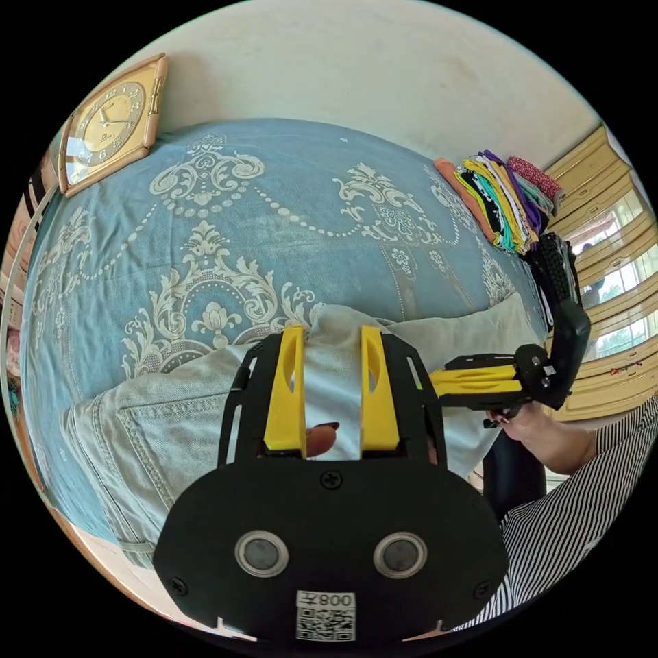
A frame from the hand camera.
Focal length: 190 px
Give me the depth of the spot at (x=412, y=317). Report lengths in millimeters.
About 375 millimeters.

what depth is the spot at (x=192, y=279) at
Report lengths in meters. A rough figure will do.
About 0.26 meters.

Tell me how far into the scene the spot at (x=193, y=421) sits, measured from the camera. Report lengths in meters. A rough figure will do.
About 0.19 meters.

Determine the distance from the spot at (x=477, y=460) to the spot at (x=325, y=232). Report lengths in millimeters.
About 613 millimeters.

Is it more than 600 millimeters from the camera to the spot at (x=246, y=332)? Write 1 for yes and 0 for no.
0

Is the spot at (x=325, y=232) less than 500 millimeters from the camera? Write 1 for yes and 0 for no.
1

